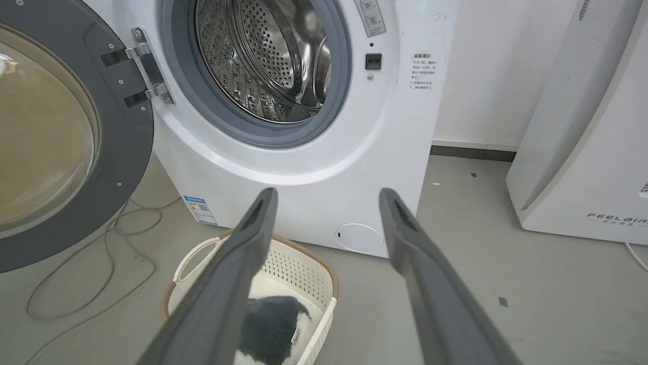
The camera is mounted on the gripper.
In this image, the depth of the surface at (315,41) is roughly 72.7 centimeters.
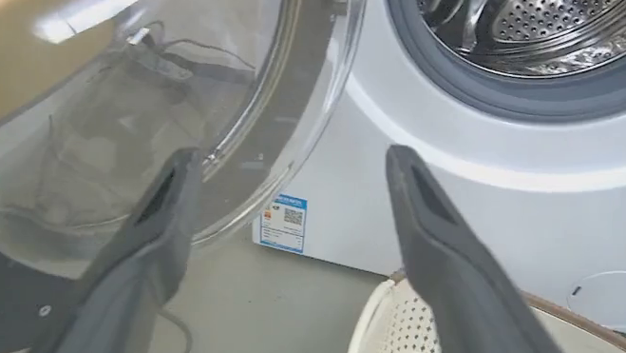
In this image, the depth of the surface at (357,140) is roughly 56.6 centimeters.
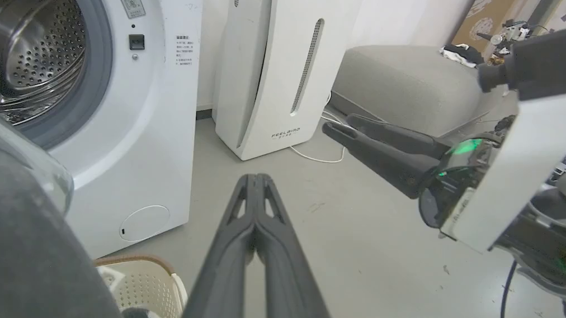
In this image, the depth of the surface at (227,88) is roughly 96.2 centimeters.
